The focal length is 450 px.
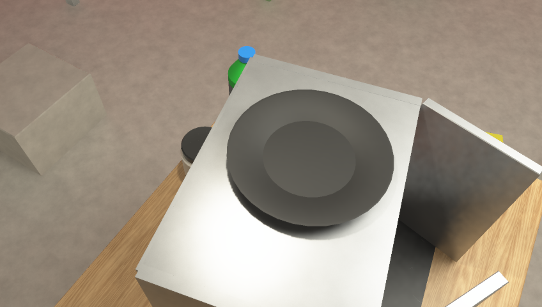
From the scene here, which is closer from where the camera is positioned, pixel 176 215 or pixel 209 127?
pixel 176 215

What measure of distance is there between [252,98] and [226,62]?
71.57 inches

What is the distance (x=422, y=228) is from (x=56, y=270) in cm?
143.0

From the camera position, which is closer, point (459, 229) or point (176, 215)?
point (176, 215)

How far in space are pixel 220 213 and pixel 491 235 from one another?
0.53 metres

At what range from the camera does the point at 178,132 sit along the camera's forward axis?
2067 mm

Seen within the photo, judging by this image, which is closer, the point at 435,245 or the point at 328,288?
the point at 328,288

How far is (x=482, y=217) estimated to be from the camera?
636 millimetres

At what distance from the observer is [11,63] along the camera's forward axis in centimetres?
191.0

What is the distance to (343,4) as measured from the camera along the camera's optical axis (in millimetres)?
2665

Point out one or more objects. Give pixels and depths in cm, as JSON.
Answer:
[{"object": "plate", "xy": [310, 157], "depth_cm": 52.4}]

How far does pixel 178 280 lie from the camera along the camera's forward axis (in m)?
0.44

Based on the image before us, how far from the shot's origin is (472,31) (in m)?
2.56

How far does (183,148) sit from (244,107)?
21.0 centimetres

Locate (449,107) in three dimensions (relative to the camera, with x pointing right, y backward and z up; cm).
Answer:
(87.9, -221.7, 22.8)

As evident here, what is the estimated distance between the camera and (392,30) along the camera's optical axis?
8.336ft

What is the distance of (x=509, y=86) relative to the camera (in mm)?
2314

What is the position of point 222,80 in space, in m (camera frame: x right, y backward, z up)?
(-0.243, -2.267, 0.365)
